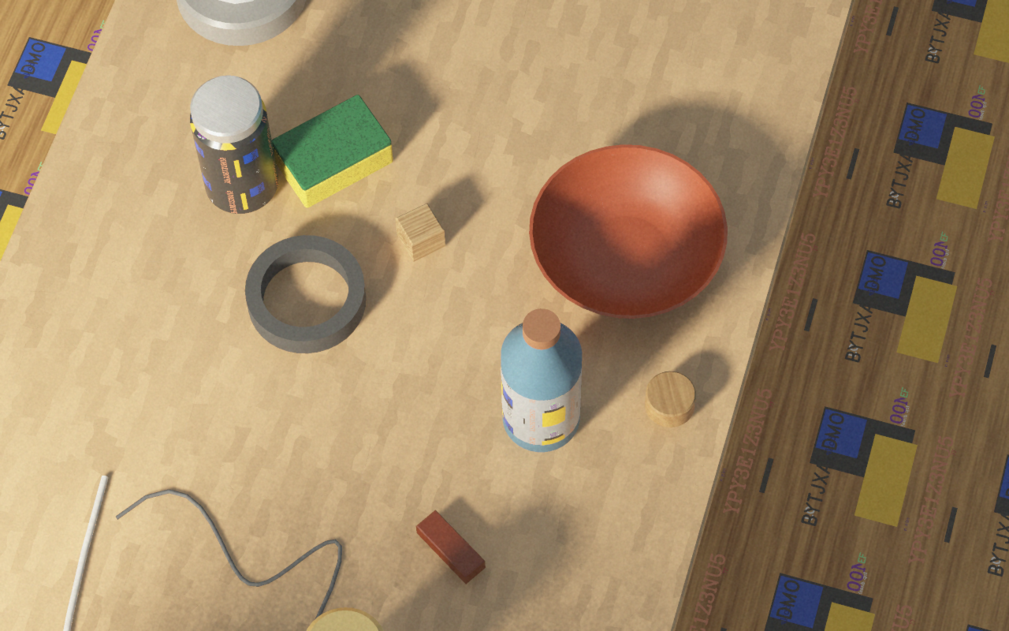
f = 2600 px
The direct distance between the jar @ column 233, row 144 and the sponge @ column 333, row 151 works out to twelve centimetres.
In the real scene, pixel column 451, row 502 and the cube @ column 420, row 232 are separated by twenty-four centimetres, point to point.
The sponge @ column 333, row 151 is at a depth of two hundred twenty-nine centimetres.
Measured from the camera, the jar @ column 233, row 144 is two hundred twenty centimetres away.
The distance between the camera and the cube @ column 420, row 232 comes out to two hundred twenty-six centimetres.
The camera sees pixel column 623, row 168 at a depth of two hundred twenty-nine centimetres.
